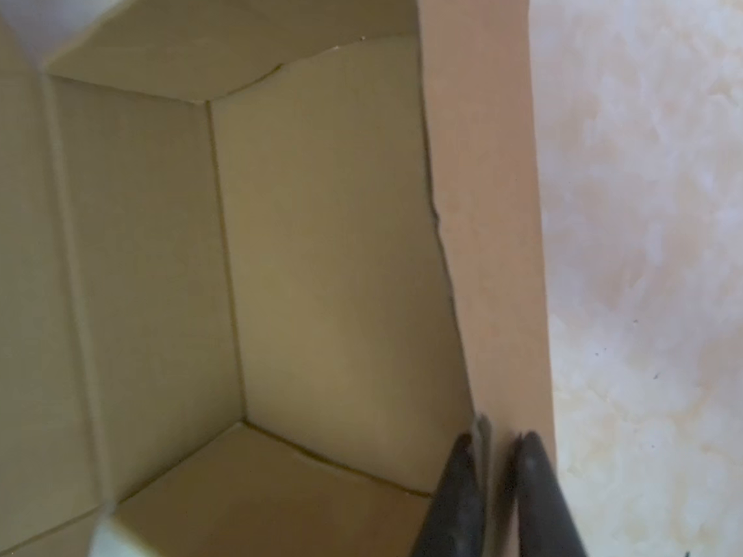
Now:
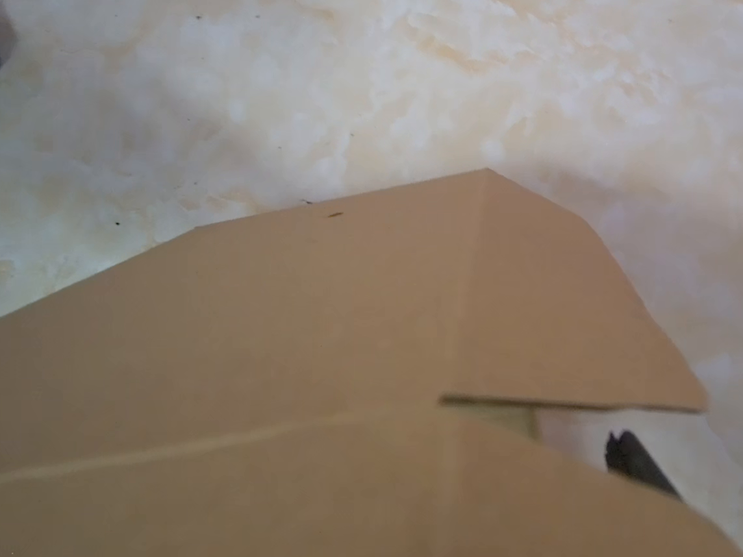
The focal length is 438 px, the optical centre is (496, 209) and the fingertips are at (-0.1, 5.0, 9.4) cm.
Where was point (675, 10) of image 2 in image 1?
out of view
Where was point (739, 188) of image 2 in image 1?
[578, 65]
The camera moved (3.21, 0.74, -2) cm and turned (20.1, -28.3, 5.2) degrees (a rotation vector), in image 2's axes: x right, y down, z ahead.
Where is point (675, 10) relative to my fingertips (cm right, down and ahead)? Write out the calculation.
Match in image 1: out of view, so can't triangulate
Estimated depth ≈ 26.8 cm
Right of the camera ≈ 11.0 cm
Down from the camera ≈ -11.4 cm
Offset = (right, down, depth) − fingertips = (11.0, -11.4, 26.8) − (-0.1, 5.0, 9.4) = (11.1, -16.4, 17.4) cm
If I closed now, would that point be between the fingertips? no
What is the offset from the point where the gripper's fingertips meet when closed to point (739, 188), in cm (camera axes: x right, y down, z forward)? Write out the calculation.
Match in image 1: (578, 65)
Lens distortion: small
With the camera's turn undone = (578, 65) rotated by (-20.1, 28.3, -5.2) degrees = (826, 193)
Parallax in x = 826 − 739 = 87 px
Pixels from centre = 826 − 496 = 330 px
Depth = (focal length × move right − pixels from centre × move ahead) ÷ parallax = (438 × 3.21 − 330 × (-2)) ÷ 87 = (1405.98 − (-660)) ÷ 87 = 2065.98 ÷ 87 = 23.7 cm
Right of the camera = (x − centre x) × depth ÷ focal length = (739 − 496) × 23.7 ÷ 438 = 13.1 cm
Down from the camera = (y − centre y) × depth ÷ focal length = (188 − 209) × 23.7 ÷ 438 = -1.1 cm
Offset = (right, down, depth) − fingertips = (13.1, -1.1, 23.7) − (-0.1, 5.0, 9.4) = (13.2, -6.1, 14.3) cm
If I closed now, would that point be between the fingertips? no
